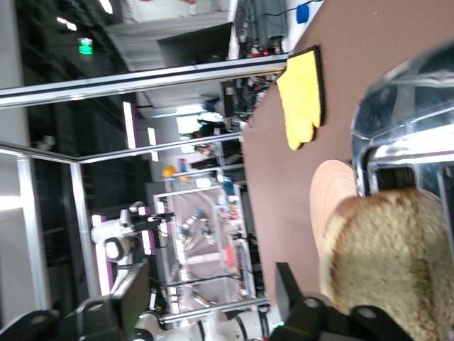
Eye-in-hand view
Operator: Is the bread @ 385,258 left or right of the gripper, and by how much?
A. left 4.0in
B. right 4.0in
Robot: B
